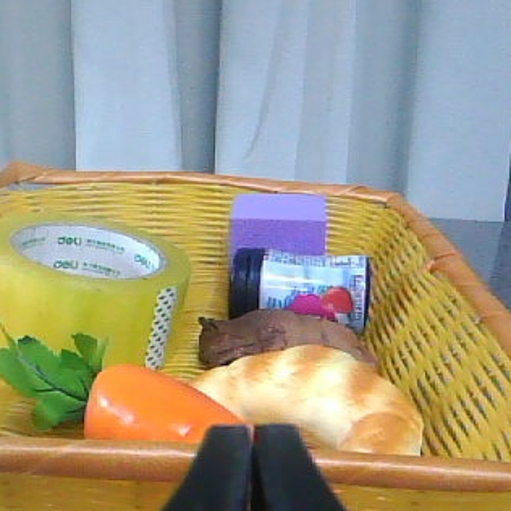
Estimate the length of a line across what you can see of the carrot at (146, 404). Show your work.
Real size ~ 5.3 cm
Opposite edges: (88, 401), (227, 410)
Size in the image = sqrt((227 - 88)**2 + (410 - 401)**2) = 139 px
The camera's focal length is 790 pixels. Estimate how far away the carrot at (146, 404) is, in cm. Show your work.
Depth = focal length * real size / size in the image = 790 * 5.3 / 139 = 30.1 cm
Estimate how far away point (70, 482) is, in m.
0.207
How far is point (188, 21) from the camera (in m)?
0.660
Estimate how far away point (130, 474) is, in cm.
20.2
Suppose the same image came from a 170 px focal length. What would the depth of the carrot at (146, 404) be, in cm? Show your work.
Depth = focal length * real size / size in the image = 170 * 5.3 / 139 = 6.5 cm
